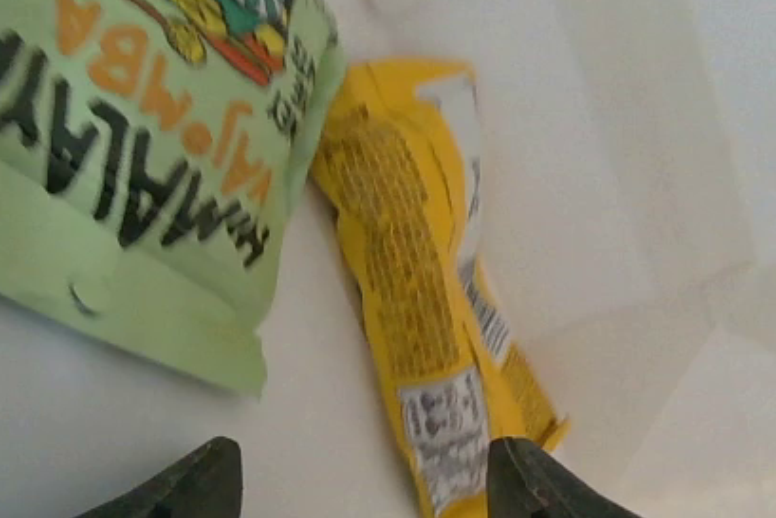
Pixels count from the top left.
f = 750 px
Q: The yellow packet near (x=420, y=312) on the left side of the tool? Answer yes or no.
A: no
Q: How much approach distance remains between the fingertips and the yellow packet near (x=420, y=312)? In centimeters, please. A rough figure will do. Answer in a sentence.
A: Along where the gripper points, the separation between its tips and the yellow packet near (x=420, y=312) is 4 cm.
